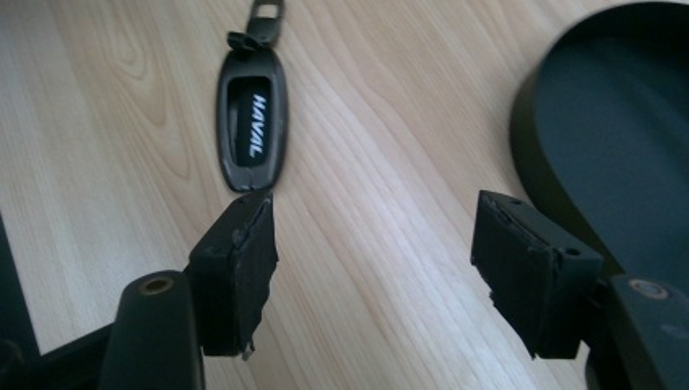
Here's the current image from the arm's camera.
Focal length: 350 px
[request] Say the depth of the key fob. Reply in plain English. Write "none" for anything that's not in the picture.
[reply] The camera is separated from the key fob by 194 millimeters.
